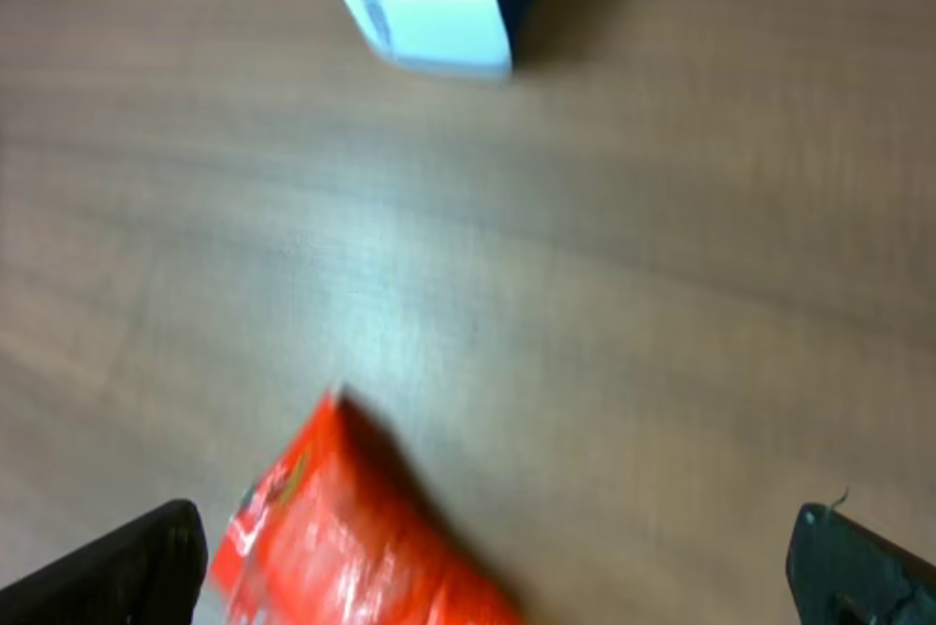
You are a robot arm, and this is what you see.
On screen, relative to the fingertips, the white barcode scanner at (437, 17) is higher.
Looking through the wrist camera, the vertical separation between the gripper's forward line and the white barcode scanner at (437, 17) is 7.7 centimetres up.
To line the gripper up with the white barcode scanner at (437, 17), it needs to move 2.9 centimetres to the left.
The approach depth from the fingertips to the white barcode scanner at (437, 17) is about 24.1 centimetres.
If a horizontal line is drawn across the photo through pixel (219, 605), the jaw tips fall above it.
